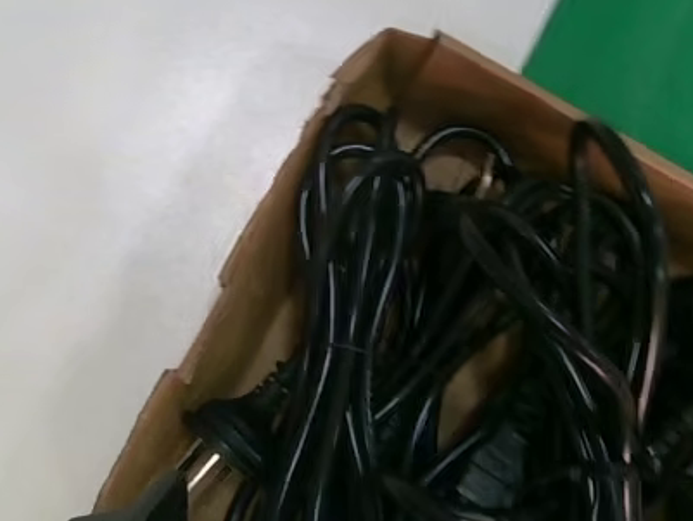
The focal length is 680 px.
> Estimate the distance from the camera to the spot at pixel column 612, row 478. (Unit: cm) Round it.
Approximately 20 cm
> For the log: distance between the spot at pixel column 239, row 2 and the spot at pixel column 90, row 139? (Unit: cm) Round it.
Approximately 9 cm
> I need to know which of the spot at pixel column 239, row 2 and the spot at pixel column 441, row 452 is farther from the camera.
The spot at pixel column 239, row 2
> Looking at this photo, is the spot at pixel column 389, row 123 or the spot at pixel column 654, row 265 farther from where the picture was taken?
The spot at pixel column 389, row 123
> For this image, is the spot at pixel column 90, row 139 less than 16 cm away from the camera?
No
